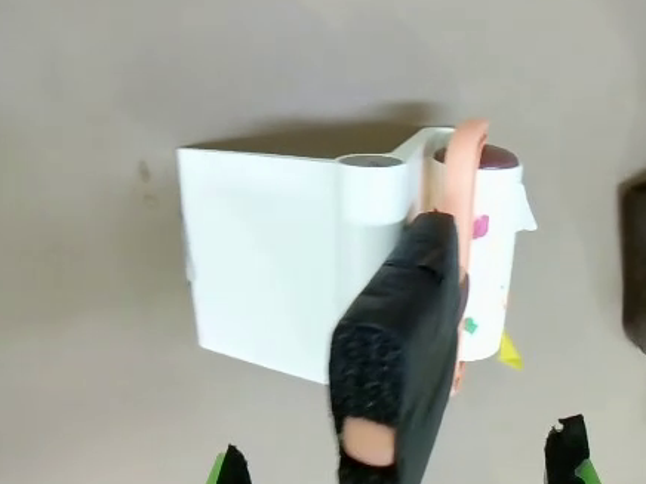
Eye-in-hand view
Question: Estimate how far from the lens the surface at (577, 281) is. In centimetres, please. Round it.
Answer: about 35 cm

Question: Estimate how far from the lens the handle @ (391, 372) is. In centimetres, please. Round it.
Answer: about 11 cm

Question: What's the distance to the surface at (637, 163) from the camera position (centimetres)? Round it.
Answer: about 33 cm

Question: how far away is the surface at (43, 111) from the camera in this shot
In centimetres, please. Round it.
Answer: about 21 cm

